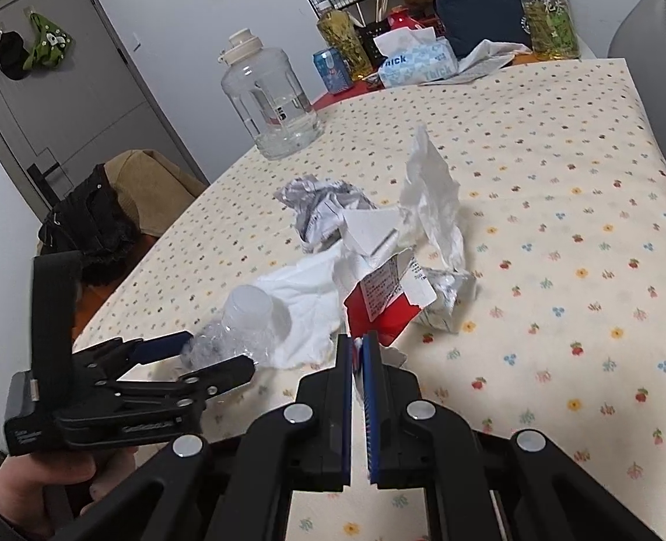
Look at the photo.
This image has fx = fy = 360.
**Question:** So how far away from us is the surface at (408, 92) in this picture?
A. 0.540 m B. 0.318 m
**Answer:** A.

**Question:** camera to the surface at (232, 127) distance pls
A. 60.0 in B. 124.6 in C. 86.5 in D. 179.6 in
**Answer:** A.

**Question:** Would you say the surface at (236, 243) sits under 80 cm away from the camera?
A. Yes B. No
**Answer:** A.

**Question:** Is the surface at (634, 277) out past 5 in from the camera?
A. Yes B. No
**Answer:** A.

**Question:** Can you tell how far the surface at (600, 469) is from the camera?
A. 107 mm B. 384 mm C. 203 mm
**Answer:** A.

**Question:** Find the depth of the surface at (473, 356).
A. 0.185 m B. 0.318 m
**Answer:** A.

